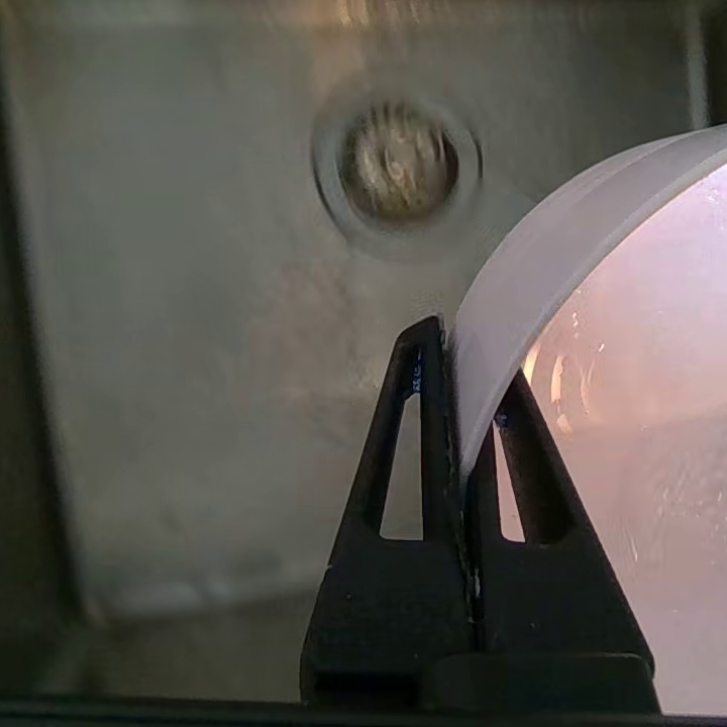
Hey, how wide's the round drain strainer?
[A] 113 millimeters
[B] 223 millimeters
[A] 113 millimeters
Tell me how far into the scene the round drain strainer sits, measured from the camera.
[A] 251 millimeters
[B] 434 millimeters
[B] 434 millimeters
